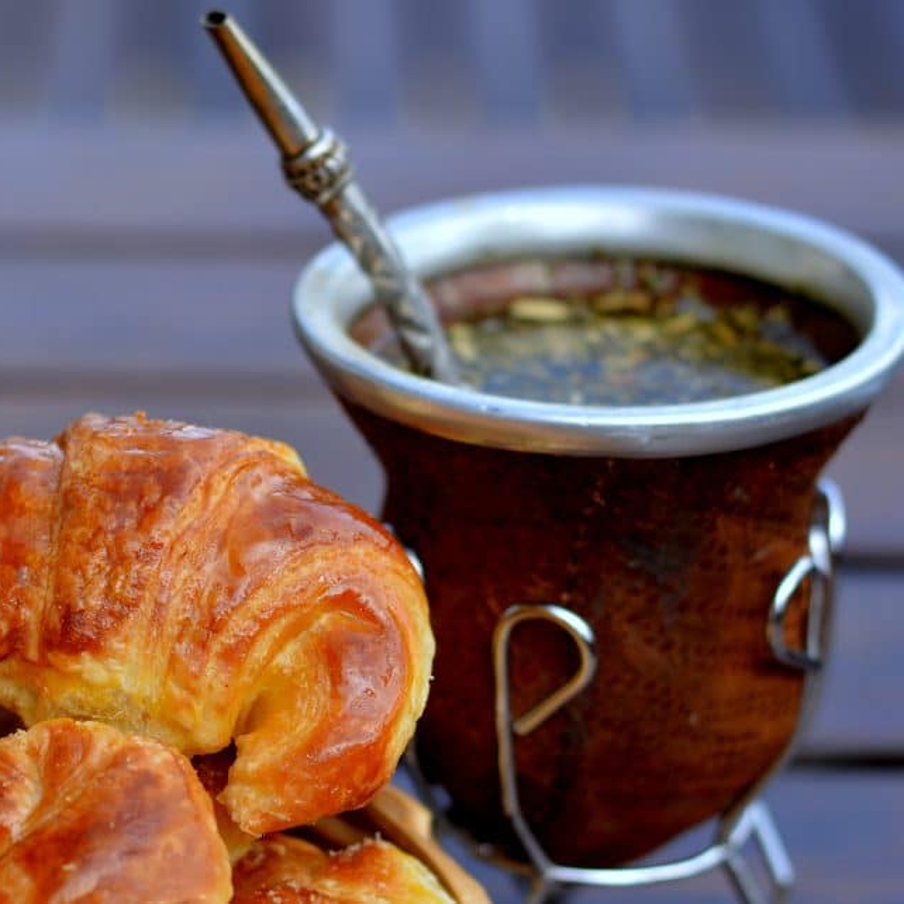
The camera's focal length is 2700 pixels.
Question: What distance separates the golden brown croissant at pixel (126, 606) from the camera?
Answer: About 36.1 centimeters

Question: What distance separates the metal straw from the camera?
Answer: About 43.4 centimeters

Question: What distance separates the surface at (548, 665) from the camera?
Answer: About 42.6 centimeters

